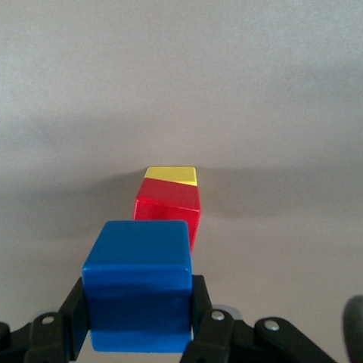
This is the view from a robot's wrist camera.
What depth would a depth sensor at the camera report for the yellow cube at (171, 175)?
Roughly 28.0 cm from the viewpoint.
What distance is the surface at (286, 252) from the camera at?
33.8 cm or so.
In this image, which is closer: the blue block at (136, 295) or the red block at (169, 211)?
The blue block is the nearer one.
